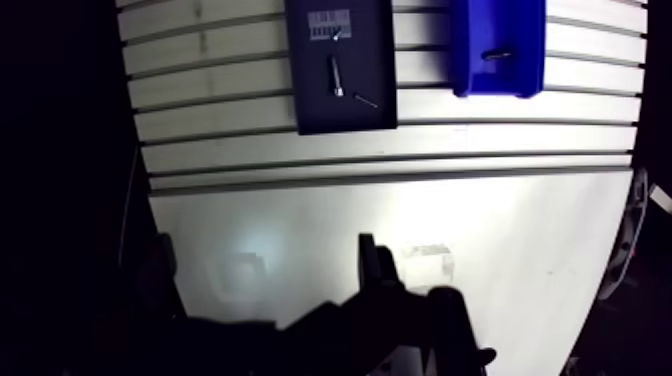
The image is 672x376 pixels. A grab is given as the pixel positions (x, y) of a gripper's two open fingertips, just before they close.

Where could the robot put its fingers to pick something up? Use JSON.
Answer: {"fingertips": [[321, 77], [348, 73]]}

